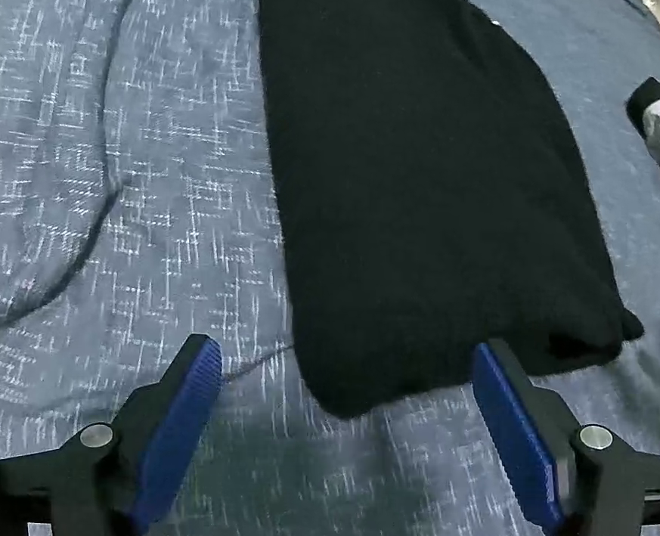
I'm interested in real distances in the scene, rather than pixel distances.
Calculate the distance from the spot at (426,254) to the spot at (326,178).
2 inches
From the camera, how far is the spot at (265,10)?
10 inches
Between the spot at (596,354) and the spot at (426,254), what's closest to the camera?
The spot at (426,254)
Along the viewing direction, how far away is the spot at (20,335)?
6 inches
which one is more distant the spot at (577,167) or the spot at (326,178)
The spot at (577,167)
Estimate the camera's range to the spot at (336,317).
8 inches
How distant is the spot at (265,10) from the spot at (336,317)?
7 inches
